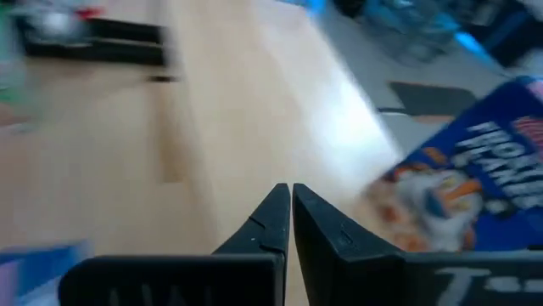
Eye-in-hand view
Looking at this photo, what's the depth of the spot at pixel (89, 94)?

34.8 cm.

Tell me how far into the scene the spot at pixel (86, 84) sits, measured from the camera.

35.5 cm.

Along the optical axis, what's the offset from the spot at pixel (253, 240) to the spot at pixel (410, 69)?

284.8 cm.

